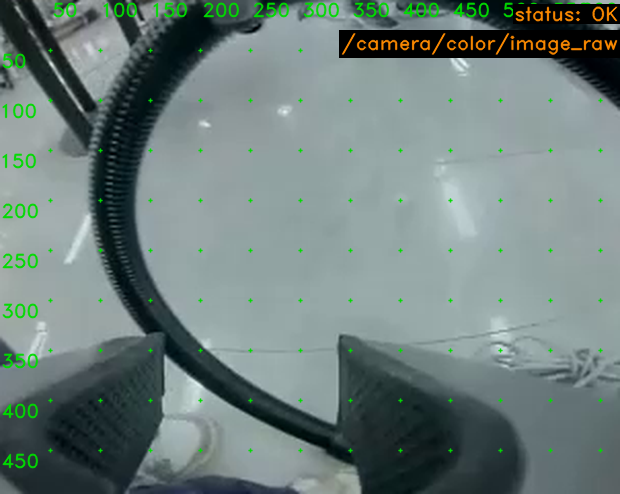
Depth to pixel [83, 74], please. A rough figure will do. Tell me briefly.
About 144 cm from the camera.

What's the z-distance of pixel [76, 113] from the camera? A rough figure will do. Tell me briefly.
About 84 cm.

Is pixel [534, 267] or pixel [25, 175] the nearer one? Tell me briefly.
Going with pixel [534, 267].

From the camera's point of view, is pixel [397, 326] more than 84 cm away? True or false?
False

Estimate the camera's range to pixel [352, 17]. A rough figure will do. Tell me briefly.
Close to 125 cm.

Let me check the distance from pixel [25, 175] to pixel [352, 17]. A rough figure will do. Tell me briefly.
About 165 cm, straight-line.

